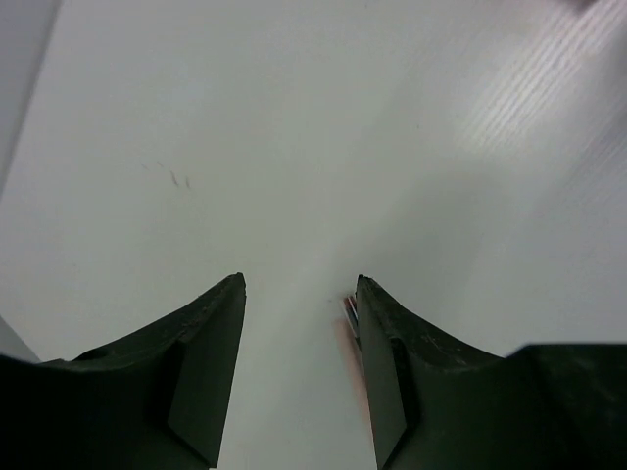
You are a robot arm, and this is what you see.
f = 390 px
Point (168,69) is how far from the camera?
Around 14.3 inches

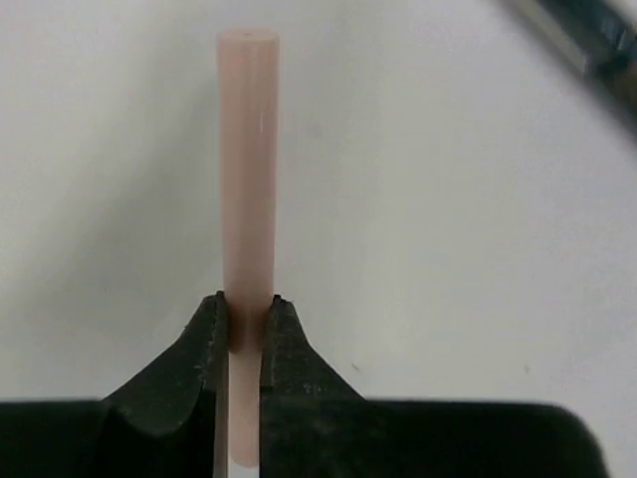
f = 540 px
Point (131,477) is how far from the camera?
Around 1.8 inches

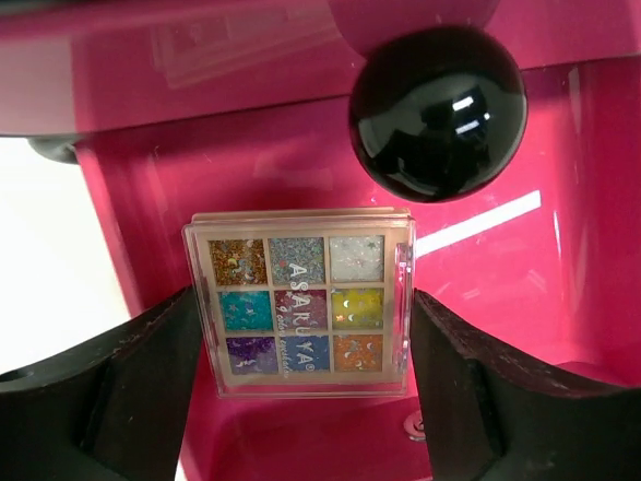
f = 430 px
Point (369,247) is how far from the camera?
Around 4.9 inches

